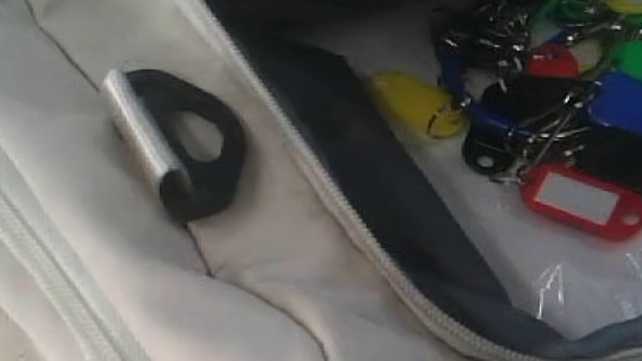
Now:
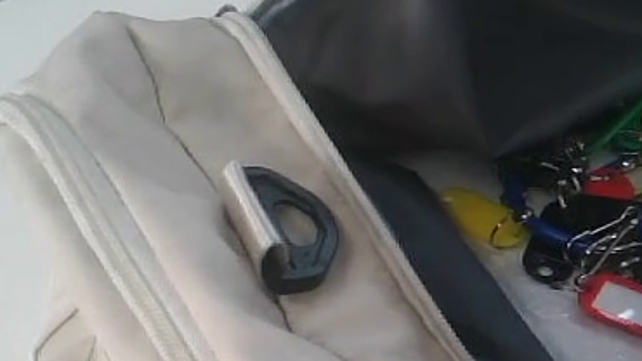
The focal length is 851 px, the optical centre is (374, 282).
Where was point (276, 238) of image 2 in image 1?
[173, 161]
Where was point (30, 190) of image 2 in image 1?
out of view
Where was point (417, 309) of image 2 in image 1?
[339, 228]
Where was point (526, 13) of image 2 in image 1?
out of view
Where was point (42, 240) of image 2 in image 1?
out of view
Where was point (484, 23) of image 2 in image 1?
out of view
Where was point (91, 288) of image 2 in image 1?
out of view
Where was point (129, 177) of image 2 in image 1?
out of view
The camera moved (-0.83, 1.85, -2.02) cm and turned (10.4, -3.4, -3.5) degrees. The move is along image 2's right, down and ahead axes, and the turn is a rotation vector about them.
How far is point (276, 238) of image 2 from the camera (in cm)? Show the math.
Match in image 1: (173, 161)
Lens distortion: small
With the camera's turn undone = (173, 161) rotated by (-10.4, 3.4, 3.5) degrees = (230, 307)
Parallax in y = 307 - 238 = 69 px
Pixels from centre = 307 - 282 = 25 px
Depth = (focal length × move down - pixels from centre × move ahead) / parallax = (851 × 1.85 - 25 × (-2.02)) / 69 = (1574.35 - (-50.5)) / 69 = 1624.85 / 69 = 23.5 cm
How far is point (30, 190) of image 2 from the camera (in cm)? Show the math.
Match in image 1: out of view, so can't triangulate
Estimated depth ≈ 24.7 cm
